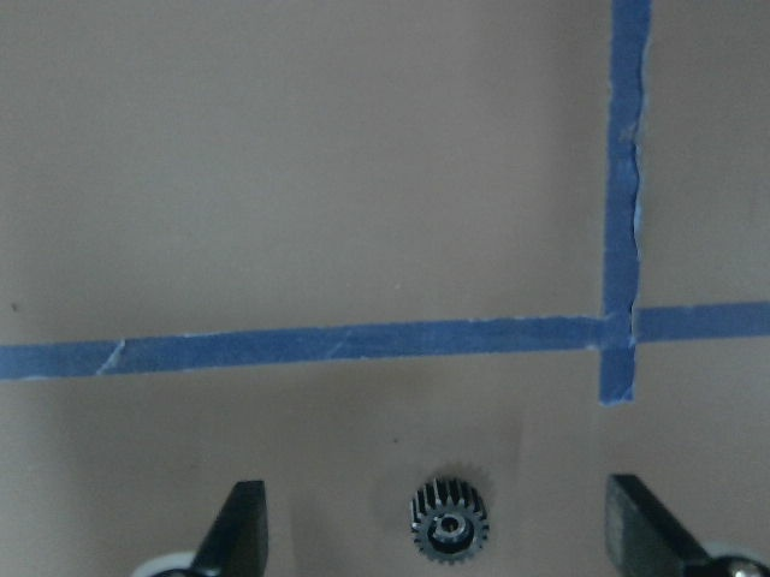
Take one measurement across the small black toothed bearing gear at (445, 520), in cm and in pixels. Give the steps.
Physical size ≈ 2.1 cm
Edge pixels: (412, 520), (486, 520)
Size in the image = 486 - 412 = 74 px
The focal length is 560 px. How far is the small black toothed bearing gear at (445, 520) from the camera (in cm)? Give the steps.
Depth = focal length · physical size / size in the image = 560 · 2.1 / 74 = 15.9 cm
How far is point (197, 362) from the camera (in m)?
0.154
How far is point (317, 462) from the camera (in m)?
0.160
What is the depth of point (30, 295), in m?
0.149
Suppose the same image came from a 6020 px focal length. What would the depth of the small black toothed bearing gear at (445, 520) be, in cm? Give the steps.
Depth = focal length · physical size / size in the image = 6020 · 2.1 / 74 = 170.8 cm
